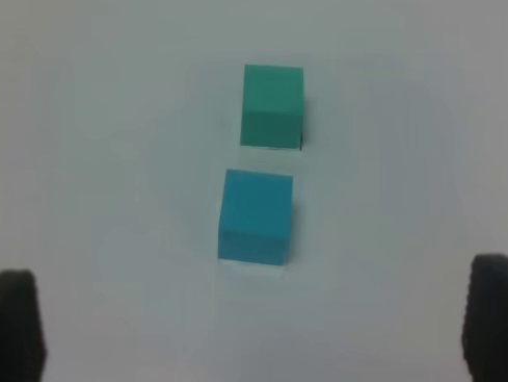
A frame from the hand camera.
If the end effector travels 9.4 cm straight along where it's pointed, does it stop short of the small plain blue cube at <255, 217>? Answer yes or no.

yes

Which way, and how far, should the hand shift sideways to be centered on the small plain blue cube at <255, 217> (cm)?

2.0 to the right

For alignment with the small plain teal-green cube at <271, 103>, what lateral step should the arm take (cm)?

3.5 to the right

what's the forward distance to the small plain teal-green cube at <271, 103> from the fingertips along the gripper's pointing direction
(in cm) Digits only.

28.5

